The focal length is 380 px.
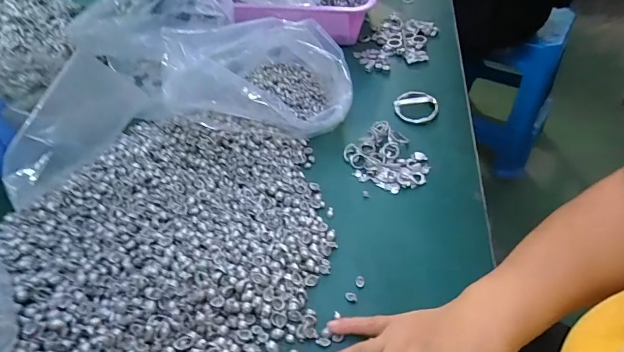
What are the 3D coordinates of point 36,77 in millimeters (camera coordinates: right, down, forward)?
(-451, -161, 628)

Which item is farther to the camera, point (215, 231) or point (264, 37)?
point (264, 37)

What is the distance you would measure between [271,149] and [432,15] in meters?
0.402

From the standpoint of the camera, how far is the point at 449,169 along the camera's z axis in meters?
0.465

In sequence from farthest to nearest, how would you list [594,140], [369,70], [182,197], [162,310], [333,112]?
[594,140], [369,70], [333,112], [182,197], [162,310]

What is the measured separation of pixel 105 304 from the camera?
0.353 m

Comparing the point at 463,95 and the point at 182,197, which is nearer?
the point at 182,197

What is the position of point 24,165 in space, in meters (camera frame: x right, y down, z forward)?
(-0.308, -0.011, 0.411)

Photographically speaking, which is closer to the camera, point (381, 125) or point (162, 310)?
point (162, 310)

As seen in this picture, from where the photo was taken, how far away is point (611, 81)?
1341 mm

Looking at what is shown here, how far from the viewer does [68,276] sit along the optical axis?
368 mm

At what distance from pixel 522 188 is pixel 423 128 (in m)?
0.970

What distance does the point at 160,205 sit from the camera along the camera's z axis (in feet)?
1.383

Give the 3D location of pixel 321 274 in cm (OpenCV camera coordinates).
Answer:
(0.9, 9.9, 38.4)

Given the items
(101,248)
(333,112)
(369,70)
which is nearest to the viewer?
(101,248)

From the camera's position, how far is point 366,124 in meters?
0.543

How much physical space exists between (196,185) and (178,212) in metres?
0.048

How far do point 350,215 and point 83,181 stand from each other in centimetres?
30.2

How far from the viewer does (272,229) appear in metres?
0.414

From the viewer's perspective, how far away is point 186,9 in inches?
23.99

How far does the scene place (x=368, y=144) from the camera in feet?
1.620

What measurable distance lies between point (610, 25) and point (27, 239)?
80.26 inches

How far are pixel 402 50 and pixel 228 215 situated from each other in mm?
403
